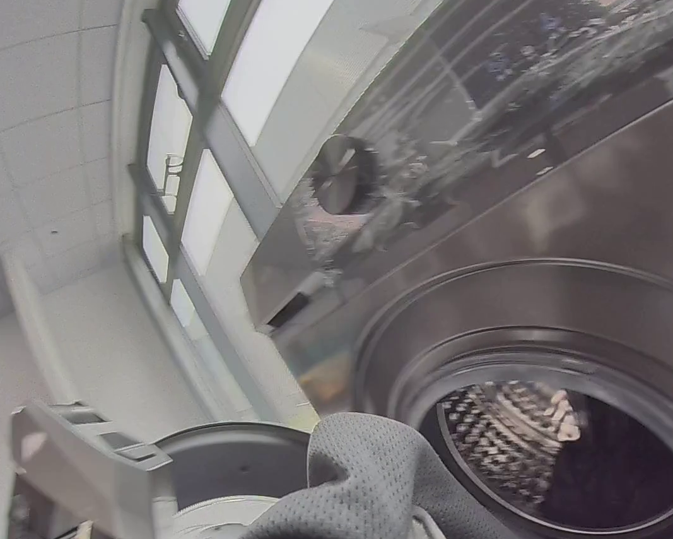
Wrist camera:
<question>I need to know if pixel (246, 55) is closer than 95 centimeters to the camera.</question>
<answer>no</answer>
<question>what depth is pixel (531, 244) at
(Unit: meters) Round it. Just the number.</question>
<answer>0.17</answer>
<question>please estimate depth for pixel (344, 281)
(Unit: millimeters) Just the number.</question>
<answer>296</answer>
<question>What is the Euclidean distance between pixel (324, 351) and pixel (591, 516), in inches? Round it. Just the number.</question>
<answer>17</answer>
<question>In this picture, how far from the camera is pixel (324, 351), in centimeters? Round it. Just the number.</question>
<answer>37</answer>
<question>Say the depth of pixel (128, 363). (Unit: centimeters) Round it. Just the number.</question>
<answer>338</answer>
